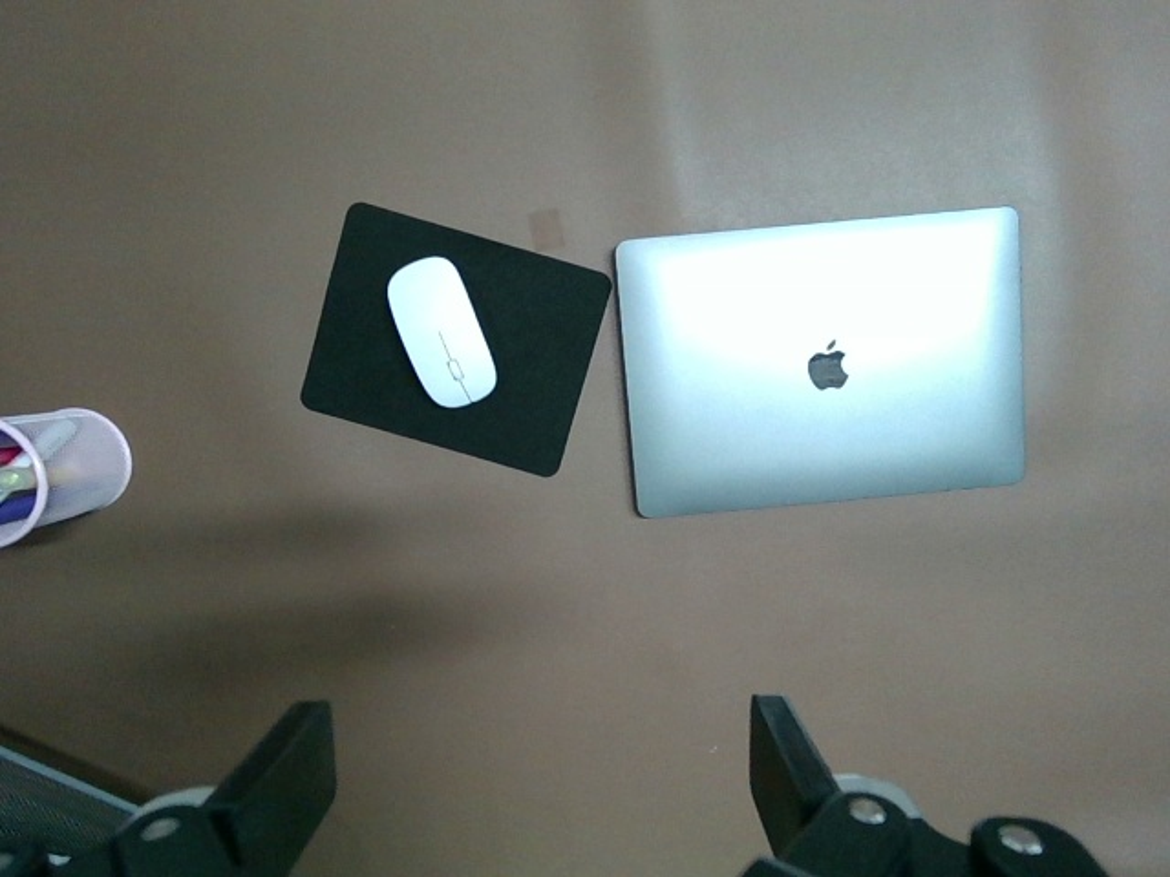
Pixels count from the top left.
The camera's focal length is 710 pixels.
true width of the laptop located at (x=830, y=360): 21 cm
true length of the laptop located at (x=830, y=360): 30 cm
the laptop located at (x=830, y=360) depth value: 54 cm
